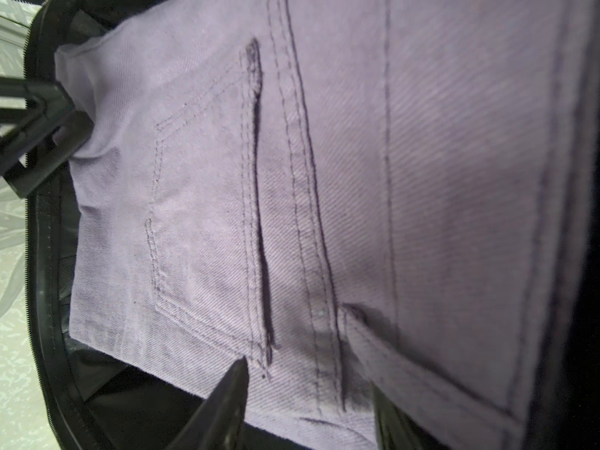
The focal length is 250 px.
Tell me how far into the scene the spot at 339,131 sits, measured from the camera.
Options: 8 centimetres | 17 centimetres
8 centimetres
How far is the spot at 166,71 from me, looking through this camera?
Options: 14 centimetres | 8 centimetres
14 centimetres
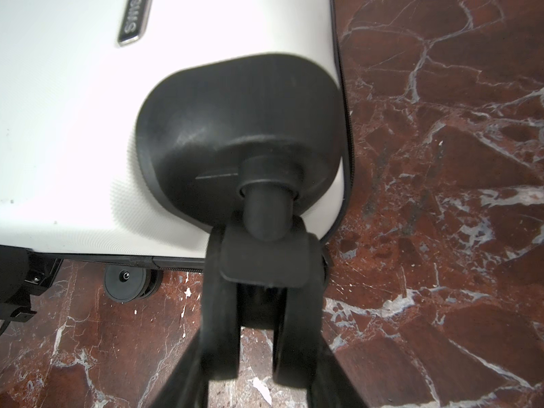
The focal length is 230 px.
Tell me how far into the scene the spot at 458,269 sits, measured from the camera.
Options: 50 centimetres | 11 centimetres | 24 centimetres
24 centimetres
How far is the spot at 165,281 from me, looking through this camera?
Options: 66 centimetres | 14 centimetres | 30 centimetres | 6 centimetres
30 centimetres
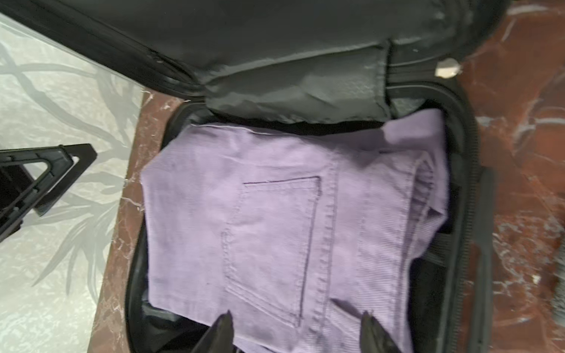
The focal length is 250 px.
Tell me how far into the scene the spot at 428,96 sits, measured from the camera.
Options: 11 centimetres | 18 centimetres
18 centimetres
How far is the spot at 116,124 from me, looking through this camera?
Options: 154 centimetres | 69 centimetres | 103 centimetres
69 centimetres
